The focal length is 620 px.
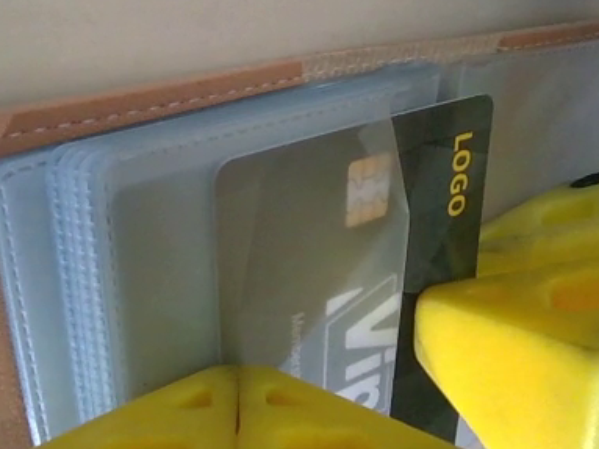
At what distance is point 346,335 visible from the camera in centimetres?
10.6

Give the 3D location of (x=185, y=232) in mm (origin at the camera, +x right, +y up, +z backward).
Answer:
(-15, -1, -79)

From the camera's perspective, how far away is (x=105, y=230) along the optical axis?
7.2cm

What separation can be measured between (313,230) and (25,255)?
0.134 ft

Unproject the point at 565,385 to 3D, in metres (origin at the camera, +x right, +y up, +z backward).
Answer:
(0.034, -0.020, -0.085)

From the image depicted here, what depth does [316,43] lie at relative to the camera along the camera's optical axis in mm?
93

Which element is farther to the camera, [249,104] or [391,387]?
[391,387]

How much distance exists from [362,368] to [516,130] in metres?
0.057

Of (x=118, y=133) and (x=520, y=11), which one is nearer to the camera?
(x=118, y=133)

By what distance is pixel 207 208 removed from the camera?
8.0cm

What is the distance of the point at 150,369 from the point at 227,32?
0.048m

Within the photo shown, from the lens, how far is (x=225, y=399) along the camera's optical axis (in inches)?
3.16

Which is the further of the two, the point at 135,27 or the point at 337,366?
the point at 337,366

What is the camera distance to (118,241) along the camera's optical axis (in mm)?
73

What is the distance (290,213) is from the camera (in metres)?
0.089

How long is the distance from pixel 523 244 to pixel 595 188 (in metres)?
0.022

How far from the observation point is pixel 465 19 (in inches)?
4.41

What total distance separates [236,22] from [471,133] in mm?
46

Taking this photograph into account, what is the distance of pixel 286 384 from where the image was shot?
0.086 meters

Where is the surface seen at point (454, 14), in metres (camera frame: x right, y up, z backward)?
(0.027, 0.037, -0.110)
